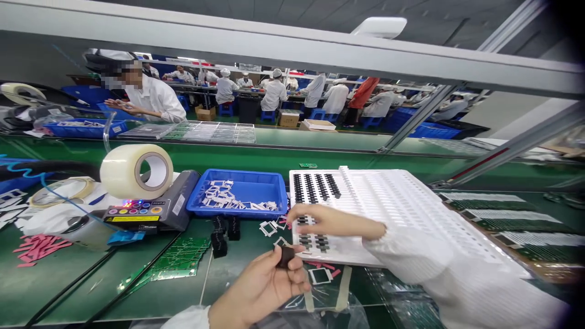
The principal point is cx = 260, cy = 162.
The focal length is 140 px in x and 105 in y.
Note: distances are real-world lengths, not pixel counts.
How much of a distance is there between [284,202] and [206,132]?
29.99 inches

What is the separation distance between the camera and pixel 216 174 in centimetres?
49.3

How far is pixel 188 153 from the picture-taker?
1350mm

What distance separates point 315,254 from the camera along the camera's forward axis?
28.6 cm

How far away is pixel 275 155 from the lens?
1.30 m

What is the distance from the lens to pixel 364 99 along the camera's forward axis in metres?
3.31

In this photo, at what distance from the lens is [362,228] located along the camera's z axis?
0.21 meters

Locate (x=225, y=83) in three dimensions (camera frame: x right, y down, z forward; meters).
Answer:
(-0.712, -2.099, 2.864)

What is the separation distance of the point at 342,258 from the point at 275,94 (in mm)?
3450

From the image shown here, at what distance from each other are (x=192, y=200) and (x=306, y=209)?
280mm

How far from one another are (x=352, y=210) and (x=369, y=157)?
2.509 feet

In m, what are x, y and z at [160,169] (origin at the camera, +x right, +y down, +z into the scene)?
(-0.216, 0.020, 0.304)

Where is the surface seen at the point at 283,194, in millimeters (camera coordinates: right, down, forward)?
(63, 121, 402)

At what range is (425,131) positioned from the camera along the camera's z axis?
2.46m

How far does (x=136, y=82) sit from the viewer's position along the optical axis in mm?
897

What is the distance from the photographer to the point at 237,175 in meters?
0.49

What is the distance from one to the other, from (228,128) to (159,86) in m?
0.59
